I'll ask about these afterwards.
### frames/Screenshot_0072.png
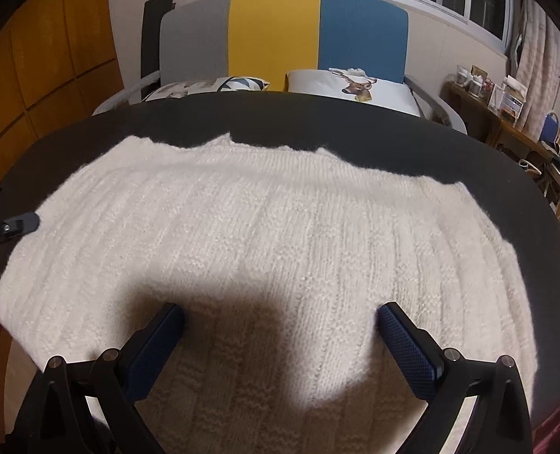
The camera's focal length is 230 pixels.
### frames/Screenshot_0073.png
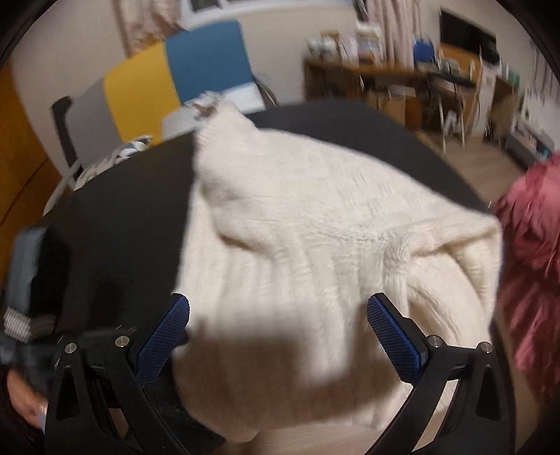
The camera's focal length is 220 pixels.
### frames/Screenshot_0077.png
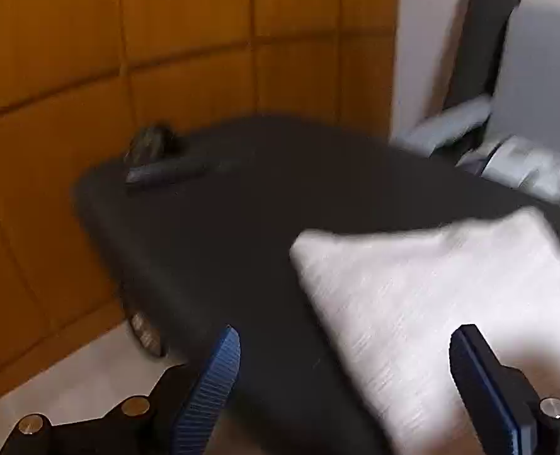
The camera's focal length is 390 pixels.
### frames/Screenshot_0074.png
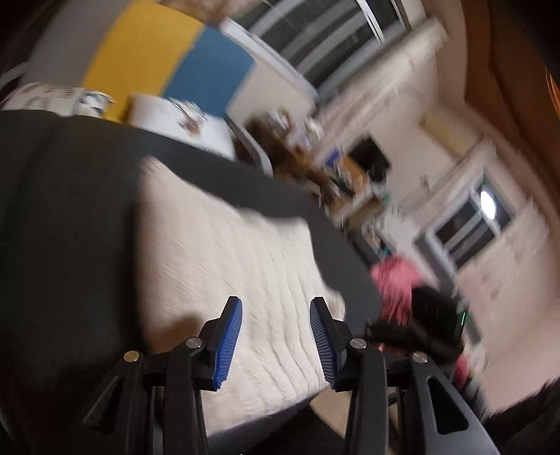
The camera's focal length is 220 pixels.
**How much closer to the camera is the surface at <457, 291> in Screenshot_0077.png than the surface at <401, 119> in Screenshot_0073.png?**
0.607 metres

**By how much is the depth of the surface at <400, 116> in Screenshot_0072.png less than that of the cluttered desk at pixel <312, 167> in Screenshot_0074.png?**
0.921 metres

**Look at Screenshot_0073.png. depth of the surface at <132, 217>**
0.278 metres

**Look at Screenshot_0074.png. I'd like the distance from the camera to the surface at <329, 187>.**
1.750 metres

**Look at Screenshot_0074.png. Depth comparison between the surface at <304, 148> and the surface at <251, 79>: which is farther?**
the surface at <304, 148>

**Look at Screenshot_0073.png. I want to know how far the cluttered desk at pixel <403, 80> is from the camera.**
0.805 metres

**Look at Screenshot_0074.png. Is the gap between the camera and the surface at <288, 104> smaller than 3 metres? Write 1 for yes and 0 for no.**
1

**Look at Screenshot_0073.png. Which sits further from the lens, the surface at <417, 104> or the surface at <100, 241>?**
the surface at <417, 104>

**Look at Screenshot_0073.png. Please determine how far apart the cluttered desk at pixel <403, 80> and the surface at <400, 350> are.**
1.319 metres

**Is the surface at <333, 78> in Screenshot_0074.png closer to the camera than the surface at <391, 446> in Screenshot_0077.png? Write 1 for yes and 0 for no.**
0

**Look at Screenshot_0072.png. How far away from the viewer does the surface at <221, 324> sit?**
0.099 metres

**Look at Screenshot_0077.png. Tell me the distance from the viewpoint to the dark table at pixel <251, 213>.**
0.537 metres

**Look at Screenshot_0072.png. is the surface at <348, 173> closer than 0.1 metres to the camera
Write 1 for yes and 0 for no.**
0

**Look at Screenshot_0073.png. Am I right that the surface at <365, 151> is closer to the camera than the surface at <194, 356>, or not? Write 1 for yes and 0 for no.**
0

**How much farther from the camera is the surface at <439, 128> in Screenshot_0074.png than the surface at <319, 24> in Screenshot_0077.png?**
0.939 metres

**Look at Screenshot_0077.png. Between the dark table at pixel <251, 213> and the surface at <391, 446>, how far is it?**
0.367 metres

